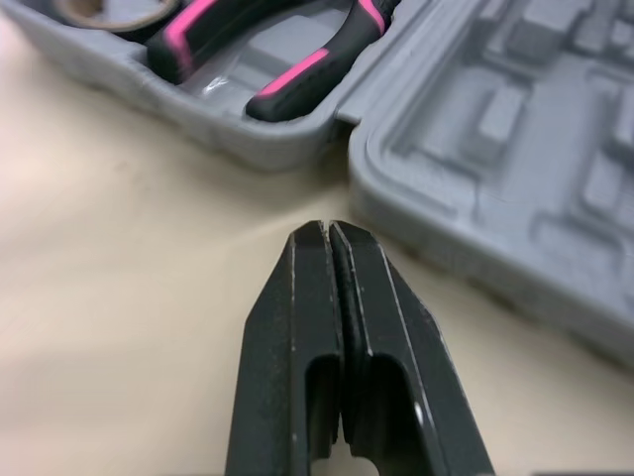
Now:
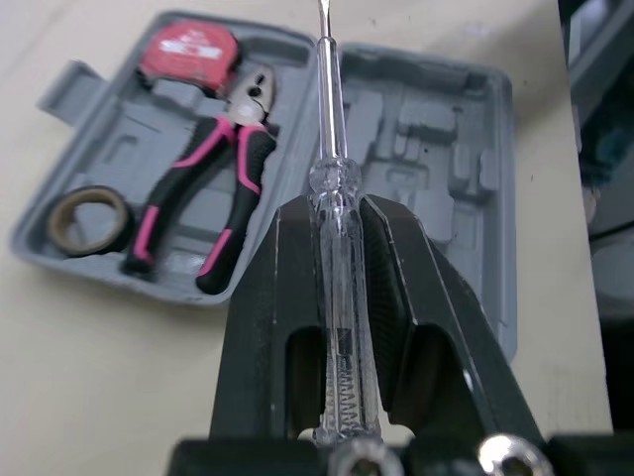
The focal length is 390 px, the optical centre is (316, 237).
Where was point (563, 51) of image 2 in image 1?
out of view
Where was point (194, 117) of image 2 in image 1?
out of view
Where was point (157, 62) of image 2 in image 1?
out of view
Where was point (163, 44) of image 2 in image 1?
out of view
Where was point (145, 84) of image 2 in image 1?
out of view
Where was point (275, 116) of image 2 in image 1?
out of view
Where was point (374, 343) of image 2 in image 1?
on the gripper
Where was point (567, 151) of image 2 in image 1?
out of view
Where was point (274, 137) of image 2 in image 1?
out of view
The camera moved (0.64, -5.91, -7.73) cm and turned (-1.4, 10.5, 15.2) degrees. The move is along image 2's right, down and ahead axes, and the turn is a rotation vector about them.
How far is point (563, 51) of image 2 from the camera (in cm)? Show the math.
In image 1: out of view, so can't triangulate
Depth by eye: about 30.1 cm
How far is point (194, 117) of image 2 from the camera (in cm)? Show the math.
In image 1: out of view, so can't triangulate
Depth by eye: about 24.2 cm
